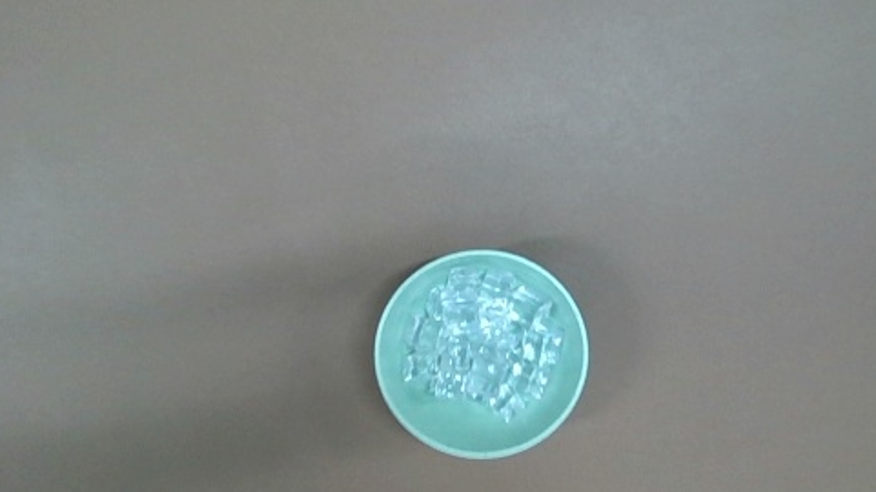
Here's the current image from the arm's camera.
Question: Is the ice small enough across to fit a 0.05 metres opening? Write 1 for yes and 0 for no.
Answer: 0

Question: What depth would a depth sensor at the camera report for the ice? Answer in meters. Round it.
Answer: 0.47 metres

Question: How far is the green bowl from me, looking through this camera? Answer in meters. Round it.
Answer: 0.46 metres

